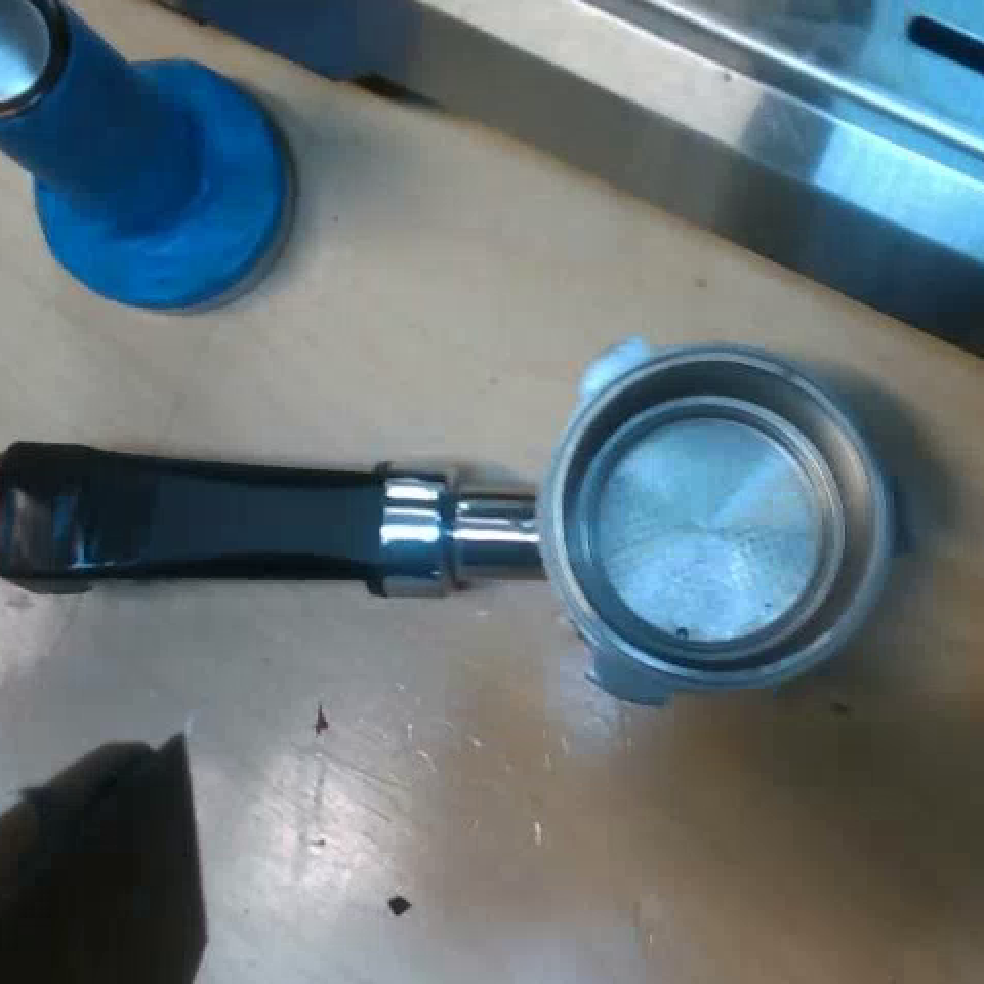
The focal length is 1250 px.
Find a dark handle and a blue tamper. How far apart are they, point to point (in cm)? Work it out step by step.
Dark handle: pixel (87, 513), depth ≈ 22.6 cm
Blue tamper: pixel (160, 165), depth ≈ 22.9 cm
Difference across the image ≈ 6.5 cm
Depth difference = 22.9 - 22.6 = 0.3 cm
Straight-line distance = √(difference across the image² + depth difference²) = √(6.5² + 0.3²) = 6.5 cm
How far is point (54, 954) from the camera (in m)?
0.083
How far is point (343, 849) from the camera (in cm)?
24.6
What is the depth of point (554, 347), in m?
0.255
